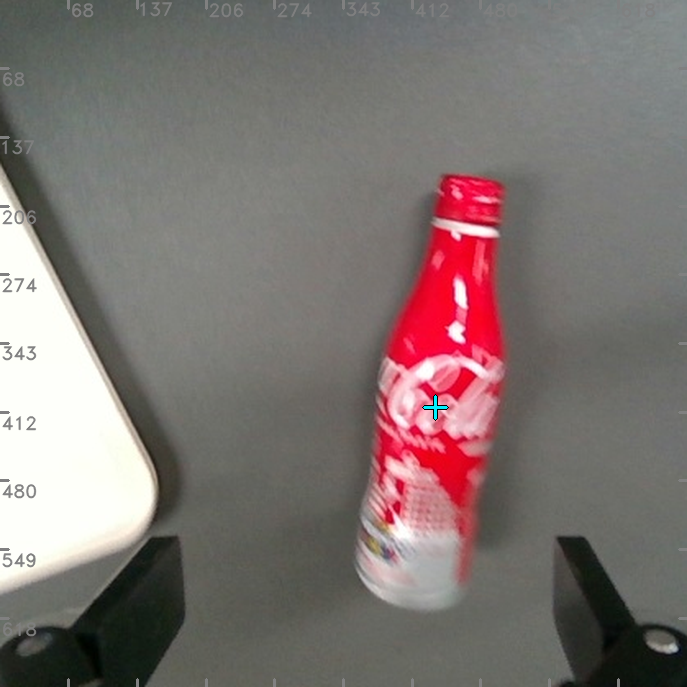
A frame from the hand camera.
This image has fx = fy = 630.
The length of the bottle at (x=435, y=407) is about 0.19 m.
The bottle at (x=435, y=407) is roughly 0.05 m across.
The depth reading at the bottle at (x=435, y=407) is 0.26 m.
